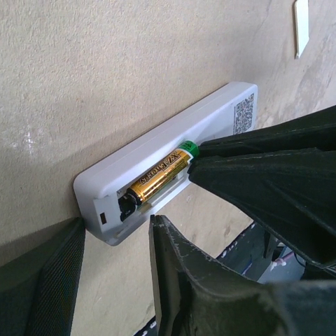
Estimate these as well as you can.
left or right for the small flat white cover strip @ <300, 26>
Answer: Right
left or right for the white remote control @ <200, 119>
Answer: Right
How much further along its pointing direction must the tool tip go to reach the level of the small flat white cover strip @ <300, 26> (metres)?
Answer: Approximately 0.21 m
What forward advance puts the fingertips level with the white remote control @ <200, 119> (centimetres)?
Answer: Approximately 5 cm
